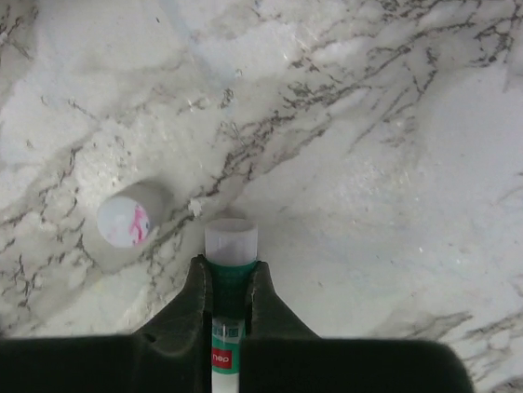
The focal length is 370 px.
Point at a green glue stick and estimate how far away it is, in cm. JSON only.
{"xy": [230, 238], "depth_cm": 13.3}
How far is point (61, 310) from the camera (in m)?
0.165
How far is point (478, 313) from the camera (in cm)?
16.4
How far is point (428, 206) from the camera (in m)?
0.150
